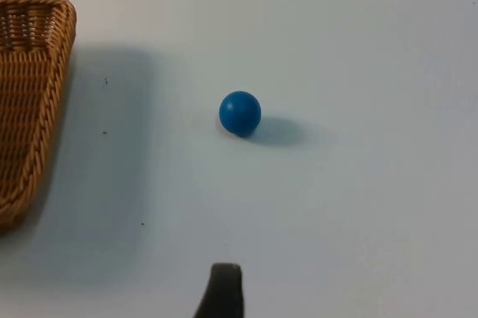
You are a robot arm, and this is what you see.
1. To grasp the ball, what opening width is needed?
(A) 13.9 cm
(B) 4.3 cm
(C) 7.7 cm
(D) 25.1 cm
B
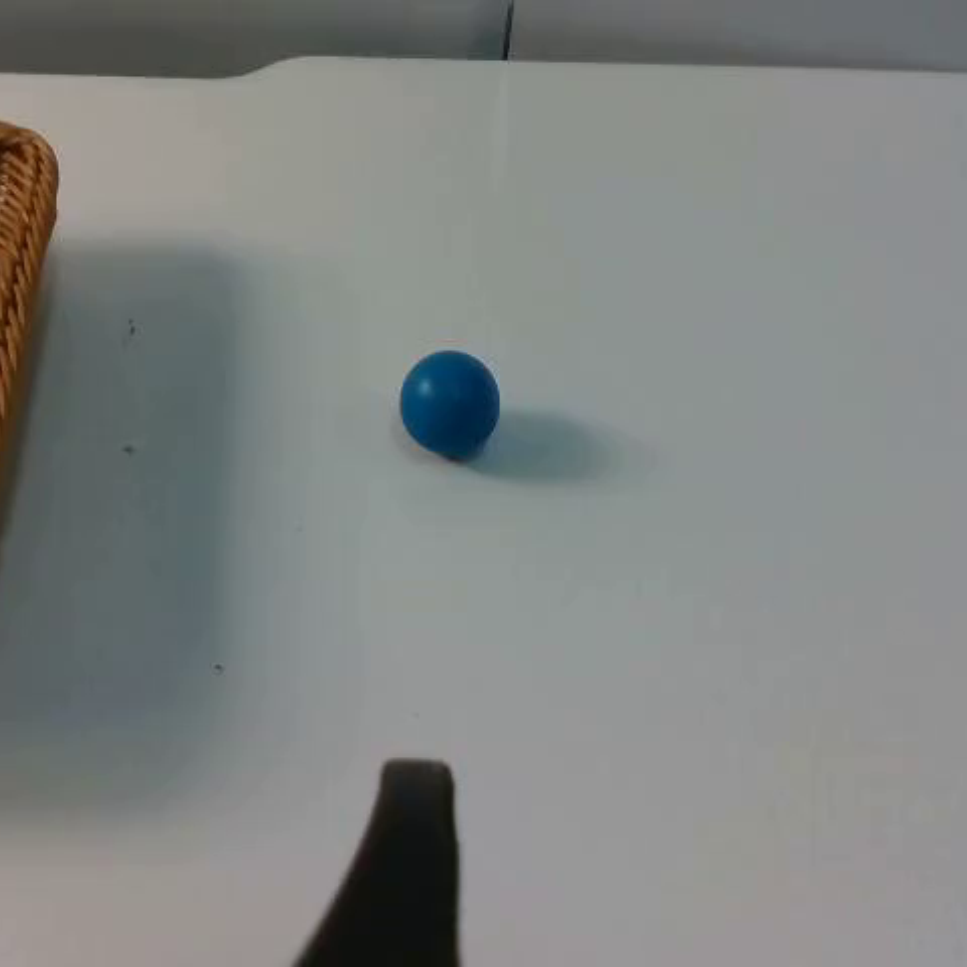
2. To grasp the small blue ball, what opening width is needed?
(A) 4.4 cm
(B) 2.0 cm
A
